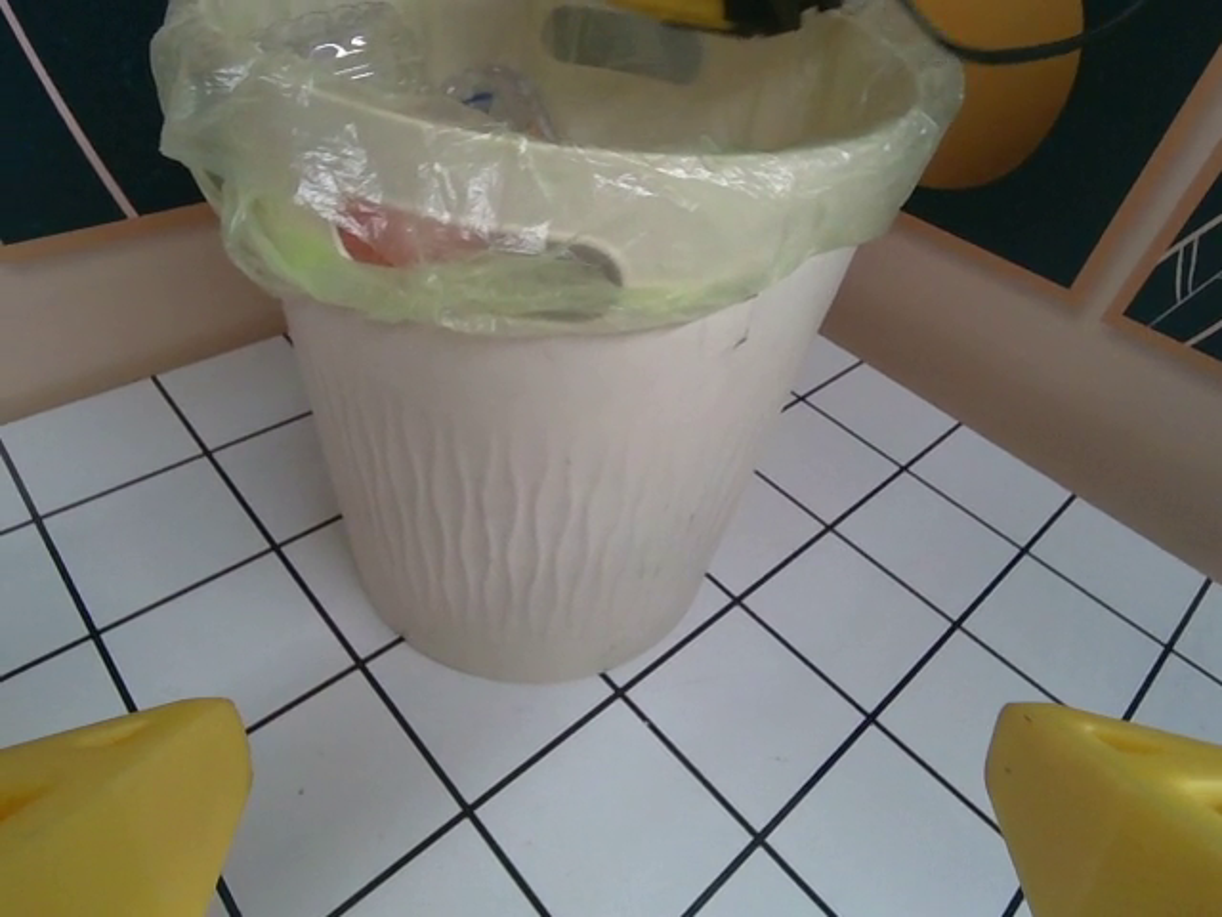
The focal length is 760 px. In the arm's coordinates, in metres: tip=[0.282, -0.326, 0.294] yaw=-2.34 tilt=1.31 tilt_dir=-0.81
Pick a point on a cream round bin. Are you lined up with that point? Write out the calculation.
Cream round bin: pixel (541, 488)
Where the gripper would land if lowered vertically: below the image
Offset right in the image ≈ -0.012 m
Offset up in the image ≈ 0.159 m
Image right, in the arm's axes = (cos(yaw), sin(yaw)) = (cos(-2.34), sin(-2.34)) = (-0.696, -0.718)
Image up, in the arm's axes = (-sin(yaw), cos(yaw)) = (0.718, -0.696)
Move = offset right * image right + offset up * image up = -0.012 * (-0.696, -0.718) + 0.159 * (0.718, -0.696) = (0.123, -0.102) m
New position = tip + move = (0.282, -0.326) + (0.123, -0.102) = (0.405, -0.428) m
Distance to move = sqrt(0.123^2 + (-0.102)^2) = 0.160 m
Lined up (within 0.02 m)? 0.160 >= 0.02, so no
